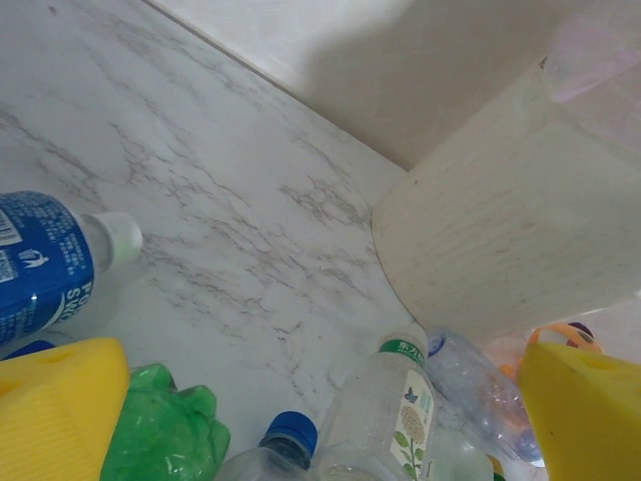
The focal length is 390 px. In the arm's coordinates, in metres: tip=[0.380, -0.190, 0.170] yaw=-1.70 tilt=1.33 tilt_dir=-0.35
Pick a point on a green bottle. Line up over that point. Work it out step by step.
Green bottle: pixel (170, 438)
Going straight down, the gripper lands at: (148, 446)
Error right in the image: about 0.009 m
Error up in the image: about 0.004 m
Image right, in the arm's axes = (cos(yaw), sin(yaw)) = (cos(-1.70), sin(-1.70)) = (-0.129, -0.992)
Image up, in the arm's axes = (-sin(yaw), cos(yaw)) = (0.992, -0.129)
Move = error right * image right + error up * image up = 0.009 * (-0.129, -0.992) + 0.004 * (0.992, -0.129) = (0.003, -0.009) m
Goal = tip + move = (0.380, -0.190) + (0.003, -0.009) = (0.383, -0.199) m
Length of the move = sqrt(0.003^2 + (-0.009)^2) = 0.009 m
Lined up already (within 0.02 m)? 0.009 < 0.02, so yes
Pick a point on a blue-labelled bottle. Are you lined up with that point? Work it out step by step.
Blue-labelled bottle: pixel (281, 458)
Going straight down, the gripper lands at: (148, 446)
Error right in the image: about 0.075 m
Error up in the image: about 0.009 m (measured parallel to the ground, though from here the point appears below the landing spot)
Image right, in the arm's axes = (cos(yaw), sin(yaw)) = (cos(-1.70), sin(-1.70)) = (-0.129, -0.992)
Image up, in the arm's axes = (-sin(yaw), cos(yaw)) = (0.992, -0.129)
Move = error right * image right + error up * image up = 0.075 * (-0.129, -0.992) + 0.009 * (0.992, -0.129) = (-0.001, -0.076) m
Goal = tip + move = (0.380, -0.190) + (-0.001, -0.076) = (0.379, -0.266) m
Length of the move = sqrt((-0.001)^2 + (-0.076)^2) = 0.076 m
Lined up (within 0.02 m)? 0.076 >= 0.02, so no
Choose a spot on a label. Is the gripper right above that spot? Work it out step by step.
Label: pixel (45, 258)
Going straight down, the gripper lands at: (148, 446)
Error right in the image: about -0.066 m
Error up in the image: about 0.057 m
Image right, in the arm's axes = (cos(yaw), sin(yaw)) = (cos(-1.70), sin(-1.70)) = (-0.129, -0.992)
Image up, in the arm's axes = (-sin(yaw), cos(yaw)) = (0.992, -0.129)
Move = error right * image right + error up * image up = -0.066 * (-0.129, -0.992) + 0.057 * (0.992, -0.129) = (0.065, 0.058) m
Goal = tip + move = (0.380, -0.190) + (0.065, 0.058) = (0.445, -0.132) m
Length of the move = sqrt(0.065^2 + 0.058^2) = 0.087 m
Lined up (within 0.02 m)? 0.087 >= 0.02, so no
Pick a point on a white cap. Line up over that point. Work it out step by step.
White cap: pixel (123, 230)
Going straight down, the gripper lands at: (148, 446)
Error right in the image: about -0.041 m
Error up in the image: about 0.101 m
Image right, in the arm's axes = (cos(yaw), sin(yaw)) = (cos(-1.70), sin(-1.70)) = (-0.129, -0.992)
Image up, in the arm's axes = (-sin(yaw), cos(yaw)) = (0.992, -0.129)
Move = error right * image right + error up * image up = -0.041 * (-0.129, -0.992) + 0.101 * (0.992, -0.129) = (0.105, 0.028) m
Goal = tip + move = (0.380, -0.190) + (0.105, 0.028) = (0.485, -0.162) m
Length of the move = sqrt(0.105^2 + 0.028^2) = 0.109 m
Lined up already (within 0.02 m)? 0.109 >= 0.02, so no
